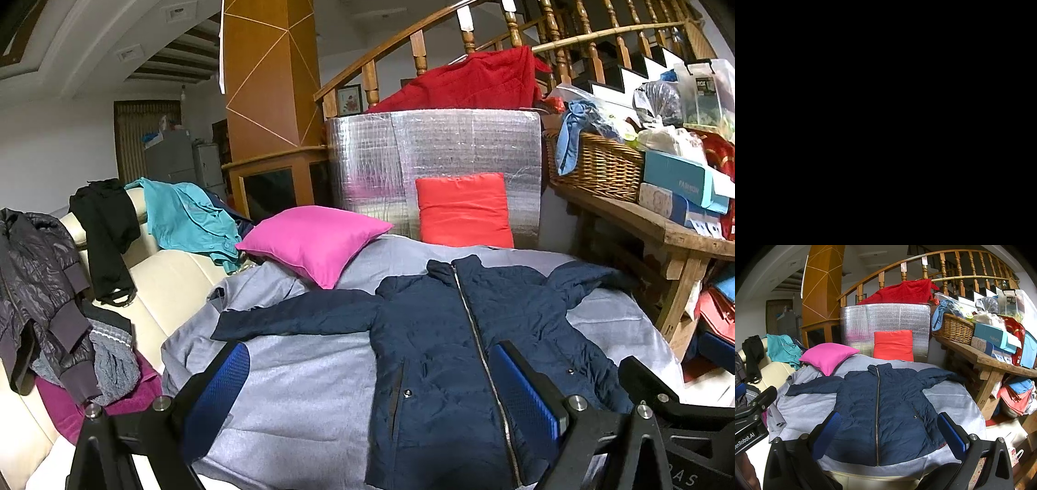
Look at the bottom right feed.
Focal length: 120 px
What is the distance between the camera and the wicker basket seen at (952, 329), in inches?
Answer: 29.3 inches
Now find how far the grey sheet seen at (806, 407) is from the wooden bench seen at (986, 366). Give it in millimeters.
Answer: 989 millimeters
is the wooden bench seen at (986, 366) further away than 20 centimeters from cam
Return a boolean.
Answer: True
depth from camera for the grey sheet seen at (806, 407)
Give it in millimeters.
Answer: 481 millimeters
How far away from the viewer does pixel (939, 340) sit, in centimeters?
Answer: 94.9 centimeters
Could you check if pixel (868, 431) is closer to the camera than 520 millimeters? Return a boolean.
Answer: True
